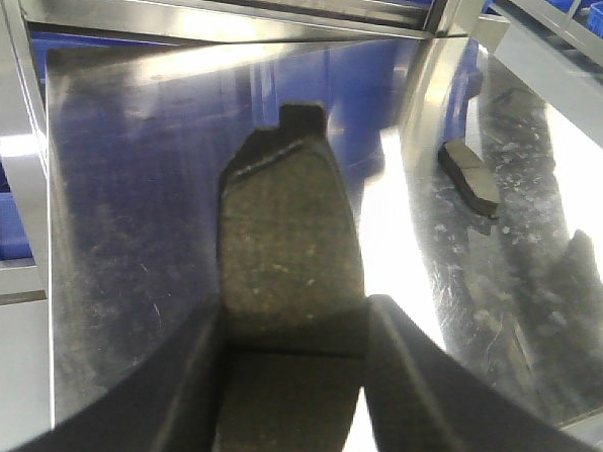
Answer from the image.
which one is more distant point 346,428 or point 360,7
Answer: point 360,7
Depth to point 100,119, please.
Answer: about 49.5 centimetres
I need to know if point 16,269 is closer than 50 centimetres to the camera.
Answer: nope
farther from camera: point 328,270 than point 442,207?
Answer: nope
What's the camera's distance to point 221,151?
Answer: about 49.2 centimetres
